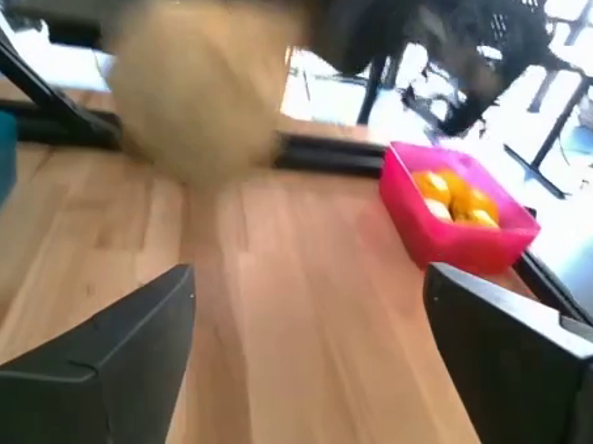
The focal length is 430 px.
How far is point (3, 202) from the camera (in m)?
0.407
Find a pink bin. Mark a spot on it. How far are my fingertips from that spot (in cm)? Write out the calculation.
Where the fingertips would meet: pixel (319, 282), depth ≈ 10.9 cm
Pink bin: pixel (481, 249), depth ≈ 43.5 cm
Ahead = object depth - fingertip depth = 43.5 - 10.9 = 32.6 cm
Right of the fingertips ≈ 19.7 cm
Down from the fingertips ≈ 2.2 cm
Total distance = √(ahead² + right² + down²) = √(32.6² + 19.7² + 2.2²) = 38.2 cm
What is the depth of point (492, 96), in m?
0.178
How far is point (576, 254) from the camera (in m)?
2.259
